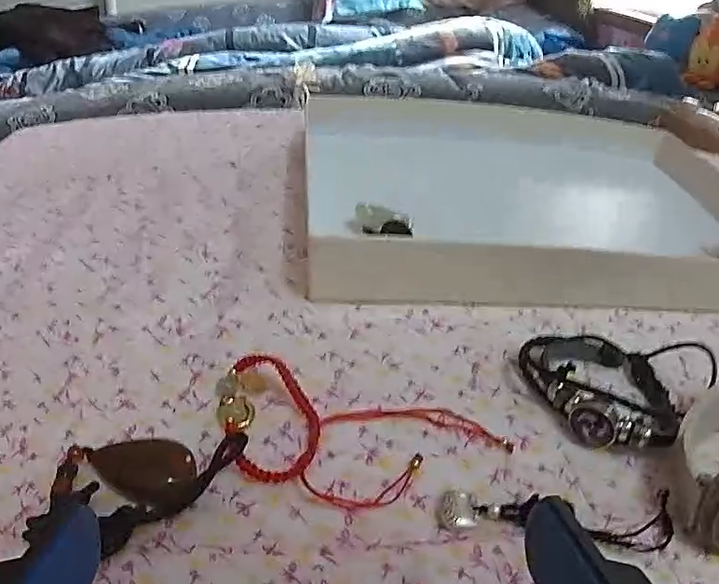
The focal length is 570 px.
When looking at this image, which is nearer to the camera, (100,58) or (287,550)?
(287,550)

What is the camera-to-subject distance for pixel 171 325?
0.808 feet

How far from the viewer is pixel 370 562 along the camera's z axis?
15.7cm

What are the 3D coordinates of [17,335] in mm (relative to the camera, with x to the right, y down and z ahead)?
(-158, 17, 234)

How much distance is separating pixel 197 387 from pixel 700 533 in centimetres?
19.3

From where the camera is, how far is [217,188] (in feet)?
1.218

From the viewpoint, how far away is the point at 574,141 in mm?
475

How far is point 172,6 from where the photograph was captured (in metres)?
2.362

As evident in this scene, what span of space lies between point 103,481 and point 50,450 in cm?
3.1

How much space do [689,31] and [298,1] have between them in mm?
1741

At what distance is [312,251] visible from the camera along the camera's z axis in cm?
25.1

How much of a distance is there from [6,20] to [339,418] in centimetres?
243.2

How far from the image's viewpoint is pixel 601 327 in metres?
0.266

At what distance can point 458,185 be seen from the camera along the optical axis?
0.389m

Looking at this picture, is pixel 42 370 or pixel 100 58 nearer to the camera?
pixel 42 370

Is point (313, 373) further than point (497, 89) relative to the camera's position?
No

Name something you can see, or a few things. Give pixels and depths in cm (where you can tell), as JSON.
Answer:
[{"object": "brown pendant", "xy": [142, 472], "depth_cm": 17.0}, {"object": "white tray", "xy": [550, 292], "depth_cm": 27.2}, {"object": "red cord bracelet", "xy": [299, 427]}, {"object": "silver charm", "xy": [456, 506], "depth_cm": 17.5}, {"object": "black leather bracelet", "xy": [599, 387]}]

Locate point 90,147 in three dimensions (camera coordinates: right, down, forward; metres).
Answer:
(-0.228, -0.130, 0.449)
